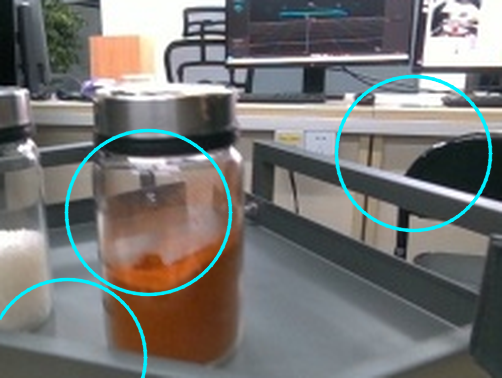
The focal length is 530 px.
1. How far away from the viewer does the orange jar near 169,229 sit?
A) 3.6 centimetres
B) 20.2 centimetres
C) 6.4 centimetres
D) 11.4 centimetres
B) 20.2 centimetres
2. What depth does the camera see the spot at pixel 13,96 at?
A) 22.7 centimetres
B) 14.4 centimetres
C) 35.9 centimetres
A) 22.7 centimetres
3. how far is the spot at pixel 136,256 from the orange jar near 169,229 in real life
1.8 centimetres.
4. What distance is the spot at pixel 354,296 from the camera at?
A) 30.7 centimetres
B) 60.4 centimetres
A) 30.7 centimetres
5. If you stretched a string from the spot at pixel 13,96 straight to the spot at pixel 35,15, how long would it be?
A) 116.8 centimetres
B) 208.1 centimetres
B) 208.1 centimetres
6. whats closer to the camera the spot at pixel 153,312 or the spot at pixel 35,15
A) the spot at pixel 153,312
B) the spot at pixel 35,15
A) the spot at pixel 153,312
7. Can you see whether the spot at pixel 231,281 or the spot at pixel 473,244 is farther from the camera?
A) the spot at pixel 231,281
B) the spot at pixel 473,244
B) the spot at pixel 473,244
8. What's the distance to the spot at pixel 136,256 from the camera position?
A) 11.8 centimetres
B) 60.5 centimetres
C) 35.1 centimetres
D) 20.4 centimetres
D) 20.4 centimetres
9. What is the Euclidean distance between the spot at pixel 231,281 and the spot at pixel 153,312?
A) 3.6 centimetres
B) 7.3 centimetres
A) 3.6 centimetres
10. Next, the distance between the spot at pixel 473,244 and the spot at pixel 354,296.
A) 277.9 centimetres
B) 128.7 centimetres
B) 128.7 centimetres
